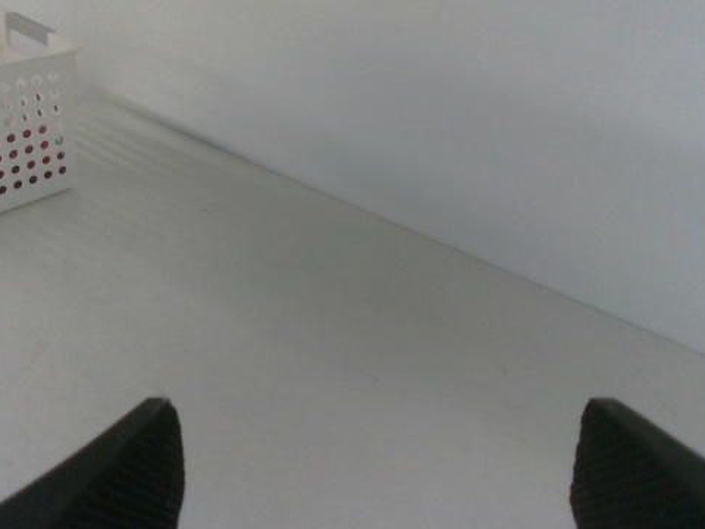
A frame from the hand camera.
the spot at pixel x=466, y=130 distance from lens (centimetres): 61.0
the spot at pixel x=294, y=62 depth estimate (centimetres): 67.5
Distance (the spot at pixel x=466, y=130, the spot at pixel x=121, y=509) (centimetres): 55.9
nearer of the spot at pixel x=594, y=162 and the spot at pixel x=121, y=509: spot at pixel x=121, y=509
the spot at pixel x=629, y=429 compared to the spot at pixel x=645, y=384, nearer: spot at pixel x=629, y=429
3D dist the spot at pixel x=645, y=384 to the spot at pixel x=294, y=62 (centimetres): 44.3
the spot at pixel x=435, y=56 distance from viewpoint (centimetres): 59.3
